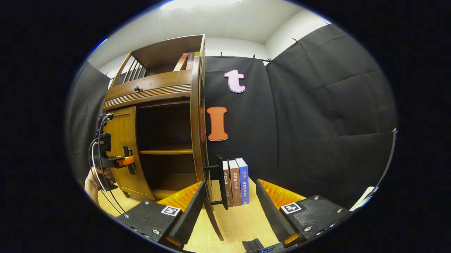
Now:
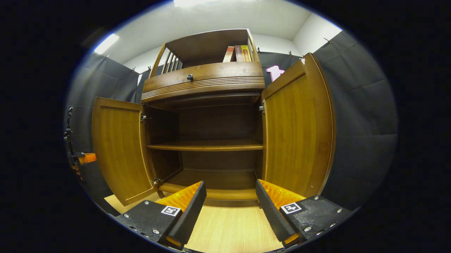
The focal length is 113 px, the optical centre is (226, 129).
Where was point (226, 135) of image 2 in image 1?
[177, 140]
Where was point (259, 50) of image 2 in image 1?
[222, 54]
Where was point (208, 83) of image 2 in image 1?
[149, 94]
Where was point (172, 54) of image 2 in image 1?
[136, 61]
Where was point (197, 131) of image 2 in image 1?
[152, 136]
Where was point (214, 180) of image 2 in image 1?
[168, 183]
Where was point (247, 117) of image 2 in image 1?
hidden
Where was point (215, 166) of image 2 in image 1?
[171, 170]
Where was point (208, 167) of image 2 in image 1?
[165, 171]
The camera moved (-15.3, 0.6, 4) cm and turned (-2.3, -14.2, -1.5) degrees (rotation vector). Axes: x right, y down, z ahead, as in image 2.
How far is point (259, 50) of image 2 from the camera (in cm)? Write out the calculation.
Same point in image 1: (222, 54)
Lens distortion: too large to triangulate
Depth: about 93.2 cm
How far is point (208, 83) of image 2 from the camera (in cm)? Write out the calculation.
Same point in image 1: (149, 94)
Lens distortion: too large to triangulate
Depth: about 40.3 cm
